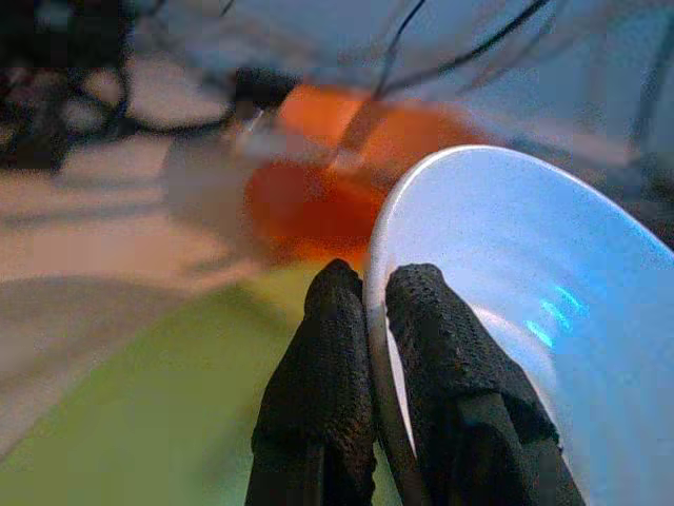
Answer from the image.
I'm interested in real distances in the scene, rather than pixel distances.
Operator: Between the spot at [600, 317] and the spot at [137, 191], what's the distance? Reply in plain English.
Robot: About 29.8 cm apart.
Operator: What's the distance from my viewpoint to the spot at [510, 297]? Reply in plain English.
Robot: Close to 17.6 cm.
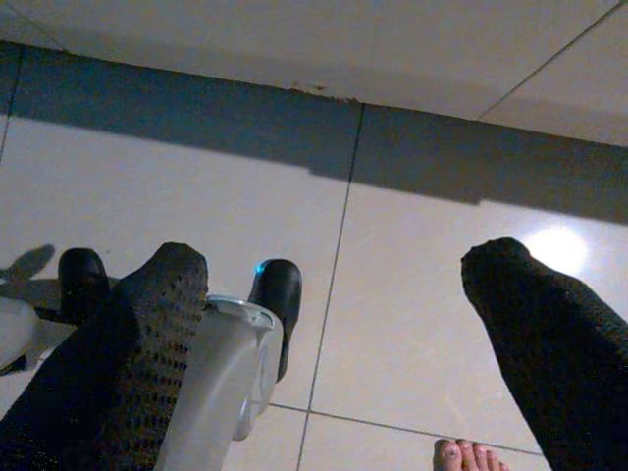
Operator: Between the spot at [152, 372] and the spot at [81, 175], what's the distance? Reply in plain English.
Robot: About 68.4 cm apart.
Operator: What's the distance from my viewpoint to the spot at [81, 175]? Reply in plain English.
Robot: Close to 64.4 cm.
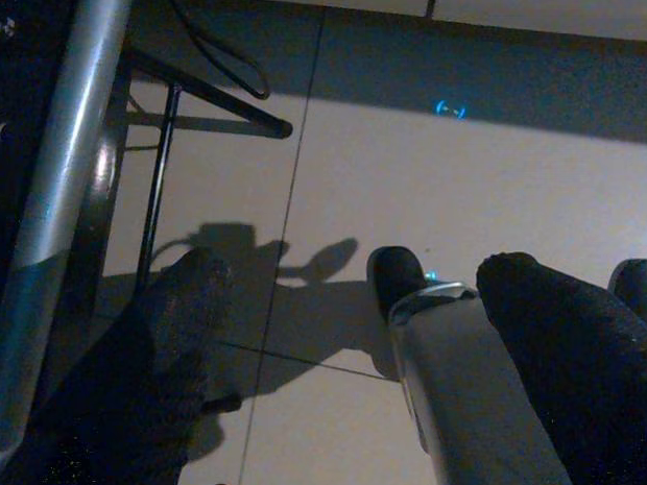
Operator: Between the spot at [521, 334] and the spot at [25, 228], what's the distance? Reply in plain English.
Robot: About 20.0 cm apart.
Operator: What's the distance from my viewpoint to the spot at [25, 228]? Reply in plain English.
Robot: Close to 18.6 cm.
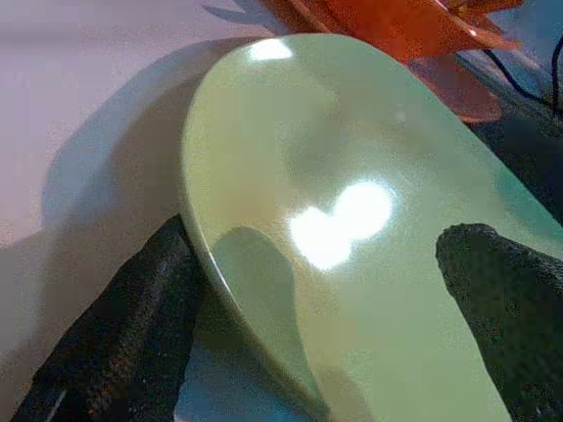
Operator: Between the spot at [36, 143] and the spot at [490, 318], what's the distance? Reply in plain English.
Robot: About 11.6 cm apart.
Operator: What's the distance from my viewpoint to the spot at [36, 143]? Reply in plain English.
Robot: Close to 10.8 cm.
